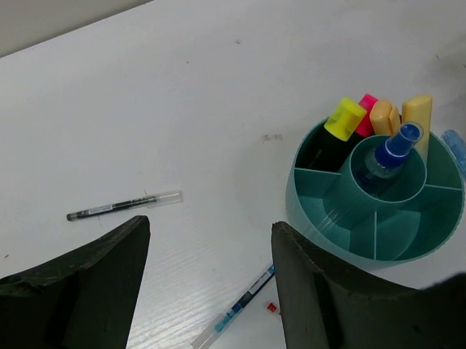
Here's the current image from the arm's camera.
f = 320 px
Q1. Approach-axis distance from fingertips to the pale yellow marker at (380,112), please. I need it in millimeters.
A1. 138 mm

Q2. From the wrist camera, does the pale yellow marker at (380,112) show up left or right of the gripper?
A2. Right

Q3. From the fingertips, how far forward (along the gripper axis) is the blue cap at (391,154)? I need it in millimeters.
A3. 97 mm

Q4. how far is the yellow cap at (348,114) off the gripper centerline, left or right? I need it in millimeters.
A4. Right 120 mm

